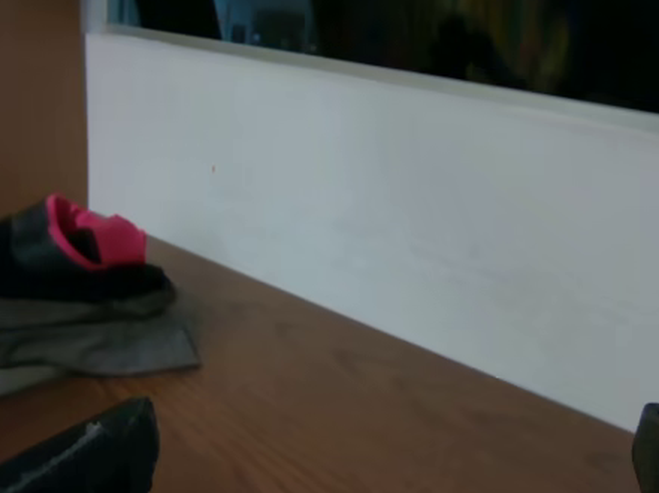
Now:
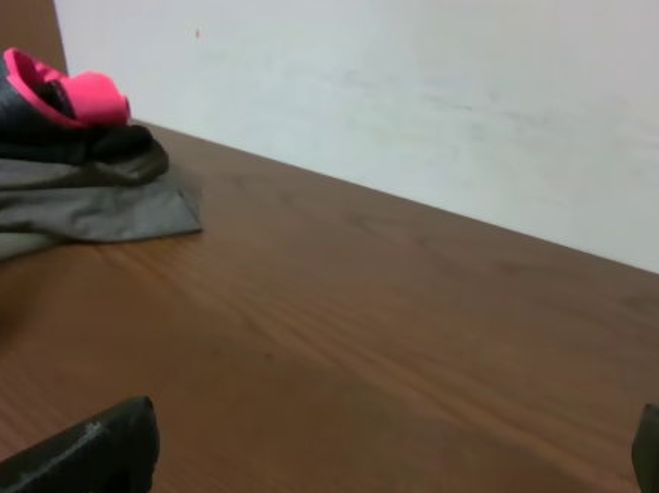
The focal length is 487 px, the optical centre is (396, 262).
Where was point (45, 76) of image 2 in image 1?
[76, 219]
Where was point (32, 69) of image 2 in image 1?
[67, 214]
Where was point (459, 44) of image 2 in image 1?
[446, 208]
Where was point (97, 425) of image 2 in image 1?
on the gripper
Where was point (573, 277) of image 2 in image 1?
[542, 428]
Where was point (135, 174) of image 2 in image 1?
[144, 310]
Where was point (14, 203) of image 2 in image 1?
[33, 340]
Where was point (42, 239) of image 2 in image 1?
[53, 372]
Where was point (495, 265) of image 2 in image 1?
[470, 412]
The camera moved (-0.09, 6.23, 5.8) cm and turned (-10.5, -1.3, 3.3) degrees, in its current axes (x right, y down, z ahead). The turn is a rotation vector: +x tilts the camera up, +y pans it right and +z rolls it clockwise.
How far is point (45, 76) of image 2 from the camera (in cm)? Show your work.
In image 1: (76, 219)
Lens distortion: small
With the camera's turn undone = (76, 219) rotated by (10.5, 1.3, -3.3) degrees = (78, 147)
Disparity in y = 147 - 76 = 71 px
Pixels from centre = 147 - 262 = -115 px
Depth = (focal length * move down - pixels from centre * move ahead) / disparity = (487 * 6.23 - (-115) * 5.8) / 71 = (3034.01 - (-667)) / 71 = 3701.01 / 71 = 52.1 cm
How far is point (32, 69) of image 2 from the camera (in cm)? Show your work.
In image 1: (67, 214)
Lens distortion: small
With the camera's turn undone = (67, 214) rotated by (10.5, 1.3, -3.3) degrees = (68, 142)
Disparity in y = 142 - 69 = 73 px
Pixels from centre = 142 - 262 = -120 px
Depth = (focal length * move down - pixels from centre * move ahead) / disparity = (487 * 6.23 - (-120) * 5.8) / 73 = (3034.01 - (-696)) / 73 = 3730.01 / 73 = 51.1 cm
